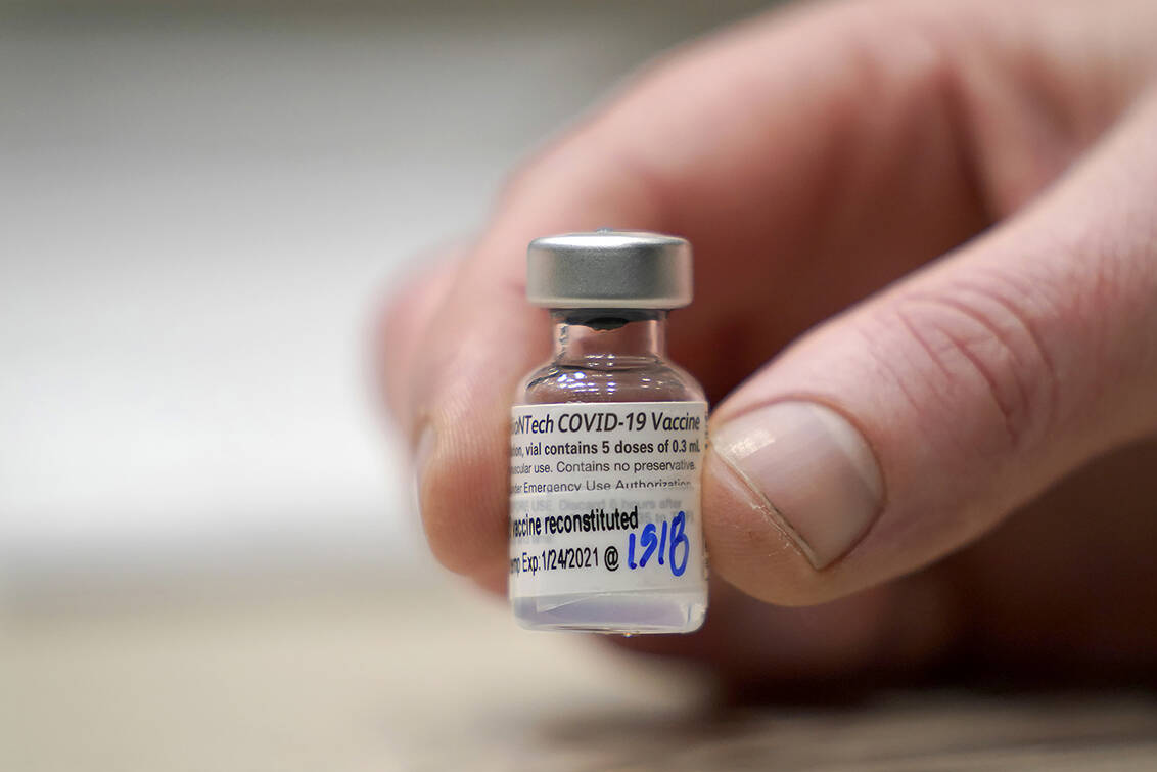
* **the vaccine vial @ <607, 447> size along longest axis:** 0.034 m
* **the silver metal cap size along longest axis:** 0.014 m
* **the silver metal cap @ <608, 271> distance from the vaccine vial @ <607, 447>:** 0.015 m
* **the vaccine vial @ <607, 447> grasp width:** 0.016 m
